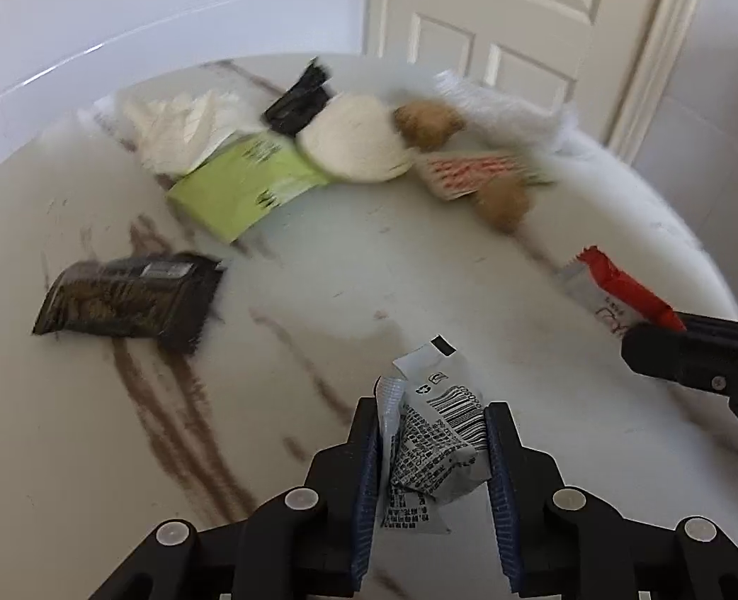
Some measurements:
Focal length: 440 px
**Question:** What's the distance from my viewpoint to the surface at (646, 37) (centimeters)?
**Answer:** Around 66.2 cm.

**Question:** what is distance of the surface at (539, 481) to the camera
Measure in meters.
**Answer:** Around 0.082 m.

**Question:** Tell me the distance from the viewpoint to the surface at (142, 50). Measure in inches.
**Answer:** Around 39.4 in.

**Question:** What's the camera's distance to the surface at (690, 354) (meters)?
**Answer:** Around 0.135 m.

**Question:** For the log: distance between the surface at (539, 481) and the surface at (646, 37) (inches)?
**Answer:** Around 37.4 in.

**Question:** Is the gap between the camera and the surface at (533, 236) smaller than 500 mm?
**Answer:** Yep.

